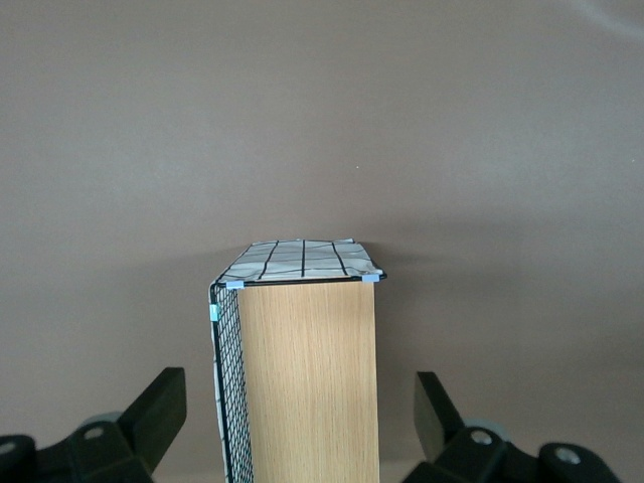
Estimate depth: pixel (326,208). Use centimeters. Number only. 53.4
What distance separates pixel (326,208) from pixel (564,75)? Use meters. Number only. 0.360
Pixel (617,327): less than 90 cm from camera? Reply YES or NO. YES
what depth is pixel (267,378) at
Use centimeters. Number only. 35.0
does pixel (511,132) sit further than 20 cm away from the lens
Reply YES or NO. YES
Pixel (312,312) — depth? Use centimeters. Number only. 34.2
